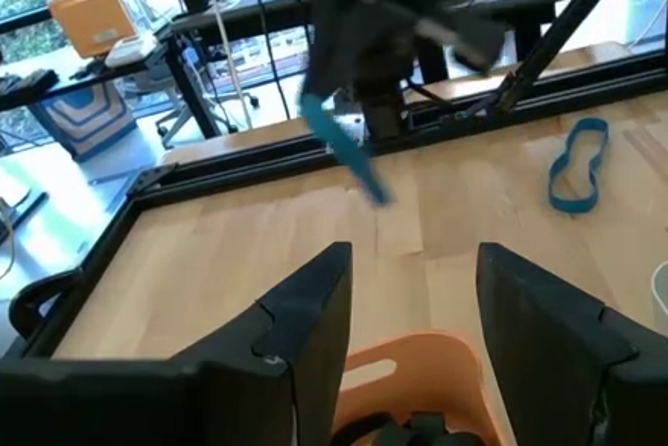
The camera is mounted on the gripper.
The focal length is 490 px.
- TCP vertical move in camera frame for the orange basket at (x=432, y=384): down
- jaw tips to the orange basket at (x=432, y=384) forward along the approach axis: 5.7 inches
- required lateral move for the orange basket at (x=432, y=384): right
